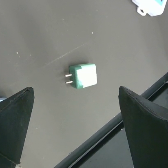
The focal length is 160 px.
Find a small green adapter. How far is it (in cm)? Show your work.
Position in the image: (82, 76)
Opposite edges: (69, 77), (96, 74)
Size in pixels = √((96 - 69)² + (77 - 74)²) = 27 px
Physical size ≈ 5.1 cm
Distance from the camera = focal length · physical size / size in pixels = 160 · 5.1 / 27 = 30.2 cm
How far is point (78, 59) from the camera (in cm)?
30.8
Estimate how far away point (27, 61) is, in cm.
26.6
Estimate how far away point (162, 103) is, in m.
0.431
